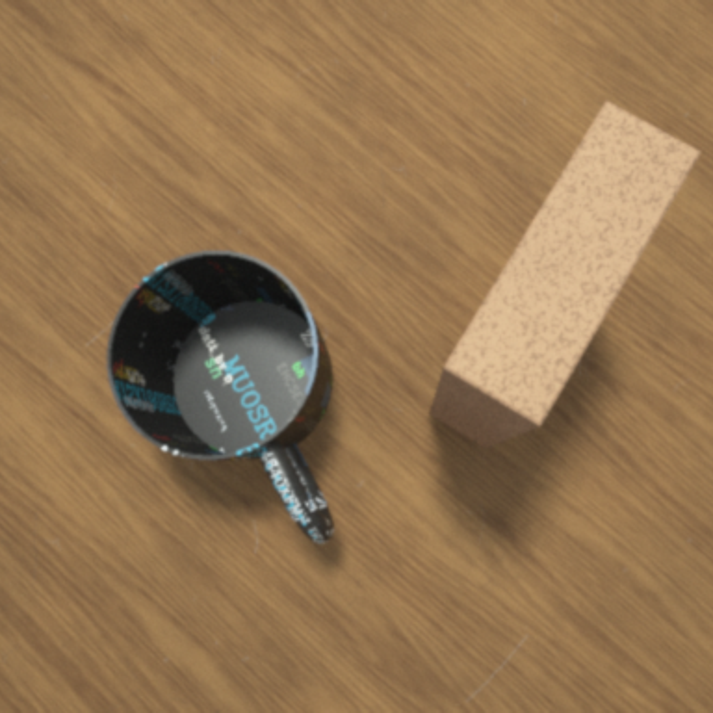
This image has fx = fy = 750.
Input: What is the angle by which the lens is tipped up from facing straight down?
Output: roughly 10°
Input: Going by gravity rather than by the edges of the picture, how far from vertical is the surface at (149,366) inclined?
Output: roughly 2°
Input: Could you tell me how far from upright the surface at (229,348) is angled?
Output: roughly 90°
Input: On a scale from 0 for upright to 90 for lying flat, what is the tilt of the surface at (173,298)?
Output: roughly 1°
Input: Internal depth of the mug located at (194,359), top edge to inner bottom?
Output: roughly 7.0 centimetres
